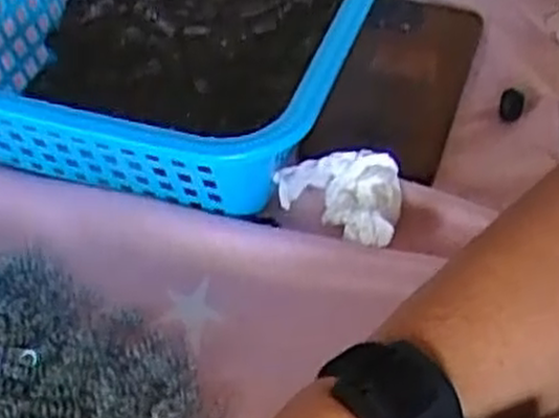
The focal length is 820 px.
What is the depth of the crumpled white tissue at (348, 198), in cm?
42.0
